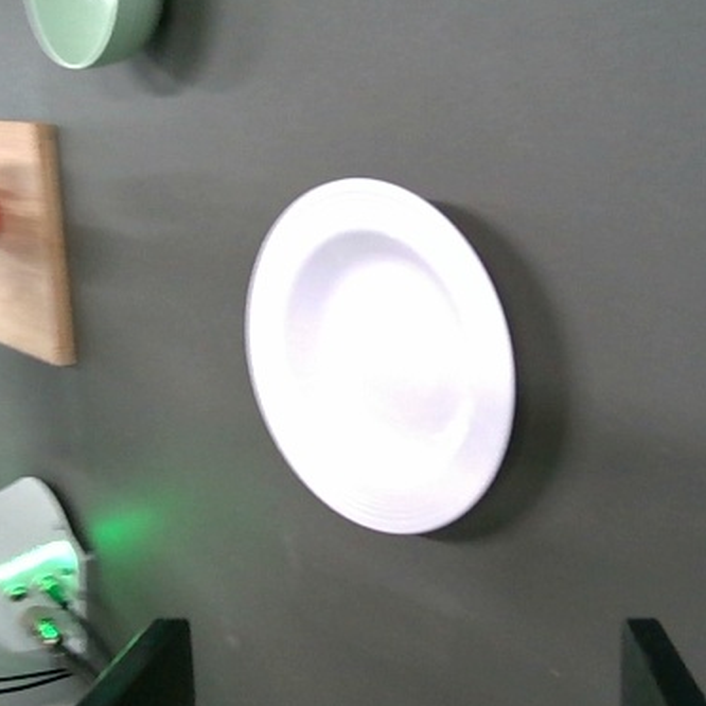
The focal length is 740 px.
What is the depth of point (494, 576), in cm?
46.4
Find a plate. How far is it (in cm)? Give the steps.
Pixel: (379, 339)
Edge pixels: (323, 185), (436, 526)
Size in pixels = sqrt((436 - 323)**2 + (526 - 185)**2) = 359 px
Physical size ~ 21.6 cm
Depth = focal length * physical size / size in pixels = 740 * 21.6 / 359 = 44.5 cm
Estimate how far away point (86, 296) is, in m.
0.718
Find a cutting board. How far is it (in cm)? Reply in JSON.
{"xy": [4, 288], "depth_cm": 80.0}
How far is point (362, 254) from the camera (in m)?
0.456
